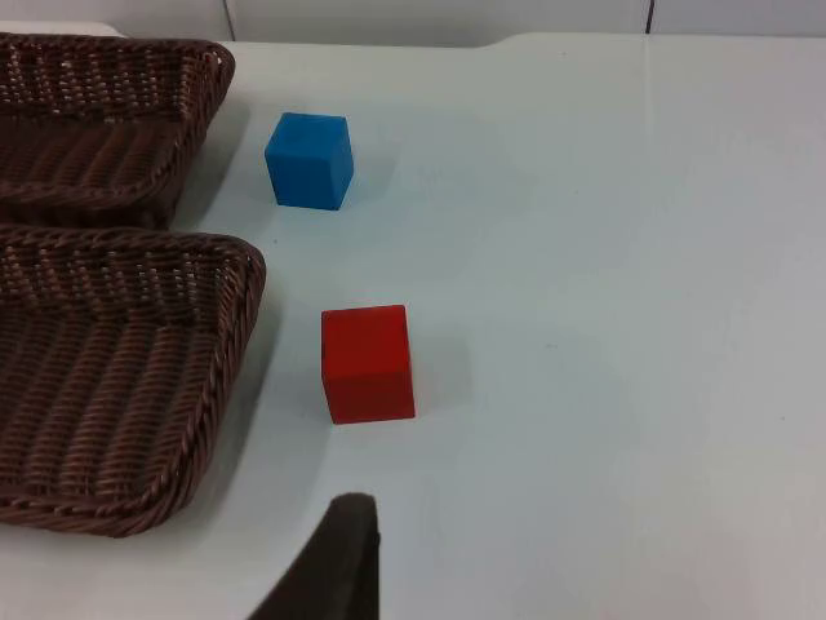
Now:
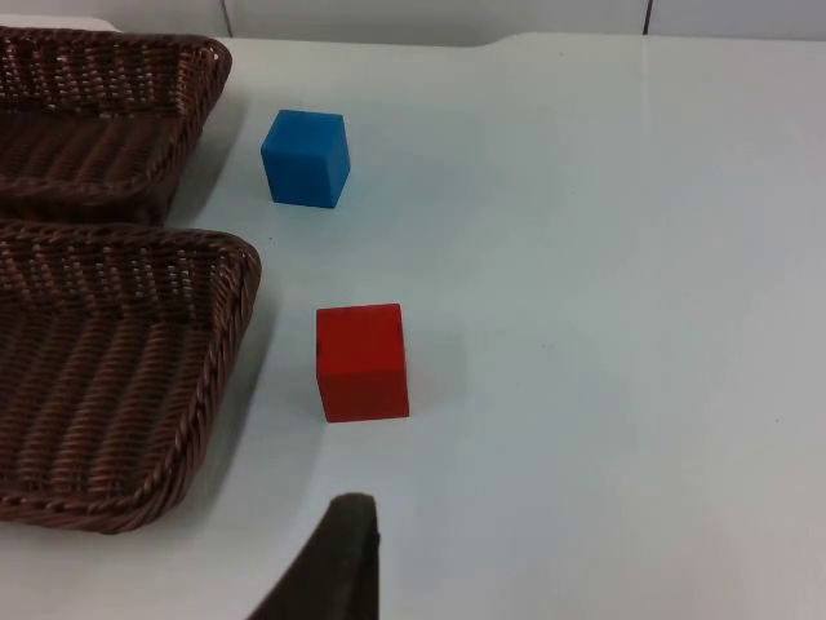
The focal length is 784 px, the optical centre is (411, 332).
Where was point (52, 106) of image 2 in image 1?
[56, 111]
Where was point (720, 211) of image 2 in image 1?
[724, 209]
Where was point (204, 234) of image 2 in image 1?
[209, 238]
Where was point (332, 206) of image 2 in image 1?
[336, 208]
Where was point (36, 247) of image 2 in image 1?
[42, 252]
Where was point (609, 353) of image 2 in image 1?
[614, 352]
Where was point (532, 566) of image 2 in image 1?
[538, 566]
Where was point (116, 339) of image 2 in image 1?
[122, 342]
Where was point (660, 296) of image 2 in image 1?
[664, 295]
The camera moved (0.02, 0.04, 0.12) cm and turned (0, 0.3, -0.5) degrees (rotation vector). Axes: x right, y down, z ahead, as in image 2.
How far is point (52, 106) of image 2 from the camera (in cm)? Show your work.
In image 1: (56, 111)
Lens distortion: small
Corrected for the turn = (56, 111) rotated by (0, -0.3, 0.5) degrees = (53, 107)
Parallax in x = 53 − 52 = 1 px, too small to triangulate
Depth by eye ≈ 66.1 cm
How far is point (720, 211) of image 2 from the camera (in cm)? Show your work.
In image 1: (724, 209)
Lens distortion: small
Corrected for the turn = (724, 209) rotated by (0, -0.3, 0.5) degrees = (720, 212)
Parallax in y = 212 − 211 = 1 px, too small to triangulate
Depth by eye ≈ 56.8 cm
